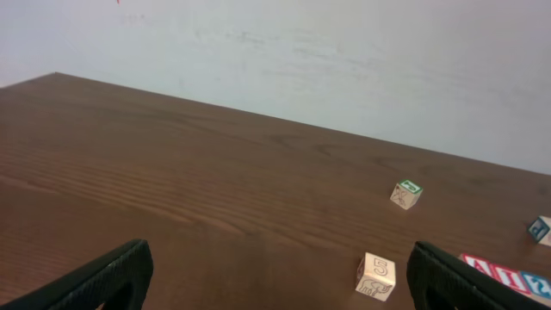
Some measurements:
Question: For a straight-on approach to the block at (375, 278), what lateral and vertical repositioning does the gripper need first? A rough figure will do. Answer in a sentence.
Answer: In its own frame, the gripper should go toward the block at (375, 278) by 0.09 m right and 0.15 m down.

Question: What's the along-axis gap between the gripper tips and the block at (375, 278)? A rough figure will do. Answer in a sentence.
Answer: Projected onto the approach axis, the distance from the fingertips to the block at (375, 278) comes to 0.12 m.

